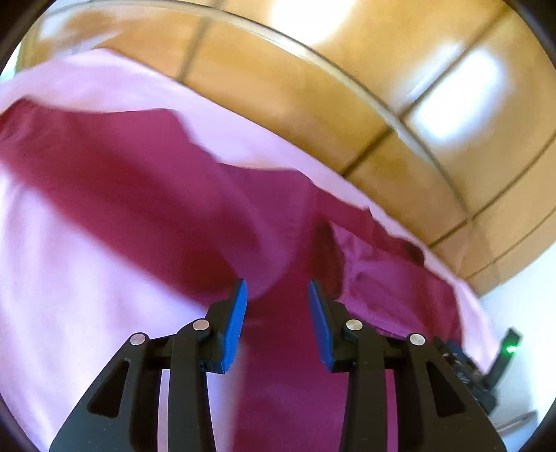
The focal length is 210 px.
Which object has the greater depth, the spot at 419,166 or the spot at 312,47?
spot at 419,166
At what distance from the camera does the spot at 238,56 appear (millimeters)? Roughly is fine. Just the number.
267
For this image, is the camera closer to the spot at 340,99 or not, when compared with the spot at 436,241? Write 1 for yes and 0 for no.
1
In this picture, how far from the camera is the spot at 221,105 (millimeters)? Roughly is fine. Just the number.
347
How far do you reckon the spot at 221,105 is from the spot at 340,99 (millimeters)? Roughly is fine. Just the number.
219
